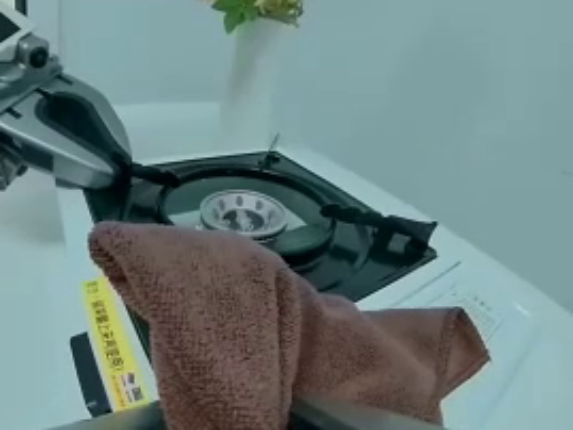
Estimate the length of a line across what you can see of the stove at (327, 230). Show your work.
Actual size ≈ 22.7 cm
Edge pixels: (142, 172), (428, 262)
Size in the image = sqrt((428 - 142)^2 + (262 - 172)^2) = 300 px
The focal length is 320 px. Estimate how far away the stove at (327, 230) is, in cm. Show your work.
Distance from the camera = focal length * actual size / size in the image = 320 * 22.7 / 300 = 24.2 cm
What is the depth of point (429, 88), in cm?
81.4
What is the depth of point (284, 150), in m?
0.65
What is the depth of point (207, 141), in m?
0.63
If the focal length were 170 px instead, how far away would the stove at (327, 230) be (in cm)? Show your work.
Distance from the camera = focal length * actual size / size in the image = 170 * 22.7 / 300 = 12.9 cm
